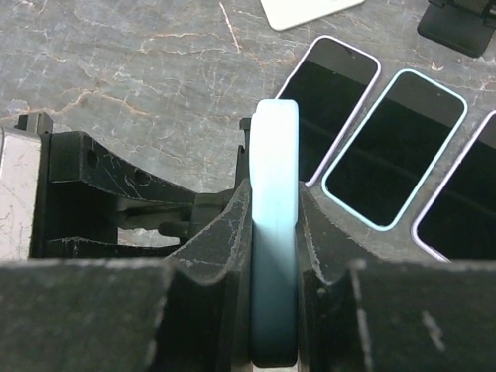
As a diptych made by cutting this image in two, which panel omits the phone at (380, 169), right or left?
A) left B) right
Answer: A) left
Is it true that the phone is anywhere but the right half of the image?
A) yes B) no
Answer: B) no
